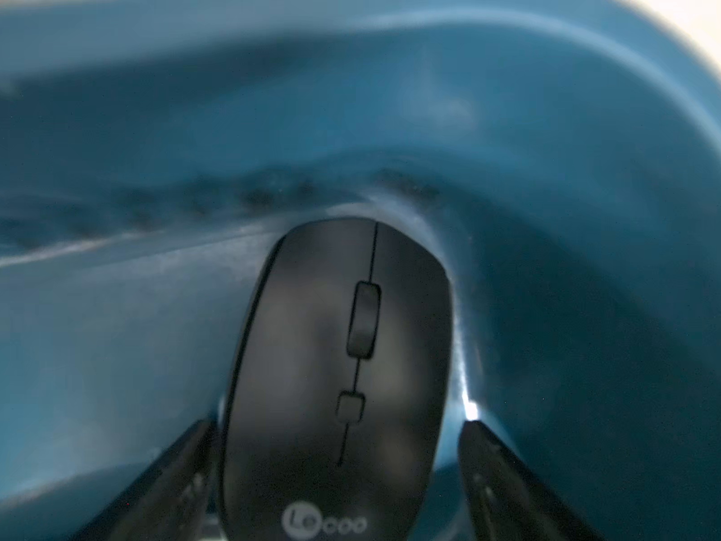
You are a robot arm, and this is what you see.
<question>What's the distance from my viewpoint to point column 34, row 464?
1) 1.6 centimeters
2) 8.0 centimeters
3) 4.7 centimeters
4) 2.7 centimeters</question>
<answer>2)</answer>
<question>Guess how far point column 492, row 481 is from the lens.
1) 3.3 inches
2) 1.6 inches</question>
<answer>1)</answer>
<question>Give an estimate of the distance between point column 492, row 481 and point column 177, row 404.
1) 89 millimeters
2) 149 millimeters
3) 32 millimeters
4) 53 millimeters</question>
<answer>1)</answer>
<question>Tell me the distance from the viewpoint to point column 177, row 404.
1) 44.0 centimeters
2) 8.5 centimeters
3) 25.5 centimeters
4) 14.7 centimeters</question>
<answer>2)</answer>
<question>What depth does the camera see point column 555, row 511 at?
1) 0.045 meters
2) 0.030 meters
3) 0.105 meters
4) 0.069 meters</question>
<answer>4)</answer>
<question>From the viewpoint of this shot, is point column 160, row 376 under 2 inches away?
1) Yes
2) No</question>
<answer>2)</answer>
